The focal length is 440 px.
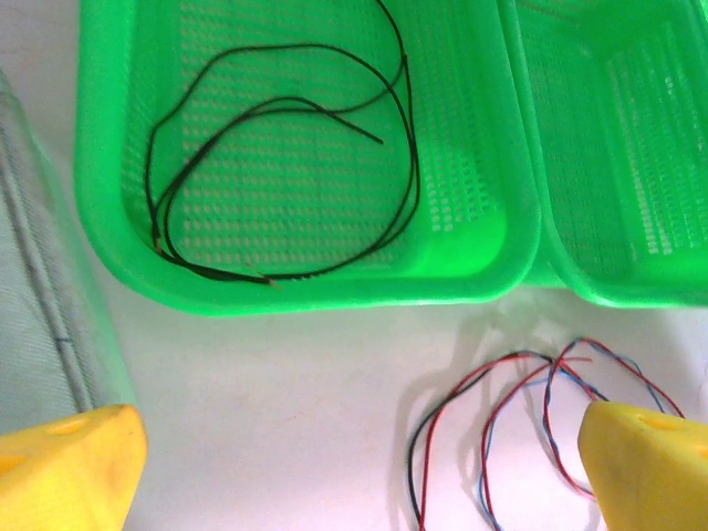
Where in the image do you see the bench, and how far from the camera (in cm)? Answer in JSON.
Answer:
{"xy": [278, 387], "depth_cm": 29.1}

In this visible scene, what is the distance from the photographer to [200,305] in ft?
0.636

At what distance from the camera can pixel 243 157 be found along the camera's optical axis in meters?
0.317

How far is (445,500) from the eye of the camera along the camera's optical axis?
0.316 metres

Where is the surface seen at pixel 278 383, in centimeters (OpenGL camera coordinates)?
(-5.1, -7.9, -29.2)

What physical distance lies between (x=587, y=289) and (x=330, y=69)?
0.869 ft

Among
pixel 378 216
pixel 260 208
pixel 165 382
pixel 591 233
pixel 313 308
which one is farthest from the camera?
pixel 591 233

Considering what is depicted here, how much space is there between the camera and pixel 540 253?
29.7cm

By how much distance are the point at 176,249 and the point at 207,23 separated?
182 millimetres

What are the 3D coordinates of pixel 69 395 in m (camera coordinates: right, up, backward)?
(-0.115, -0.053, -0.174)

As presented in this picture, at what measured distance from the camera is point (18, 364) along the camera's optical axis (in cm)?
17.0

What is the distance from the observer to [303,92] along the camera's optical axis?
351 millimetres

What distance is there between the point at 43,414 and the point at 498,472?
308mm

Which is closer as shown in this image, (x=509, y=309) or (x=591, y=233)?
(x=509, y=309)

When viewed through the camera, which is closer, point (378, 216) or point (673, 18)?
point (378, 216)

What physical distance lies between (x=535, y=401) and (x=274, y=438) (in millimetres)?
224

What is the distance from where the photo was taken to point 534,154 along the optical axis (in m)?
0.301

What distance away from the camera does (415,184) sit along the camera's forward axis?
36.8 cm
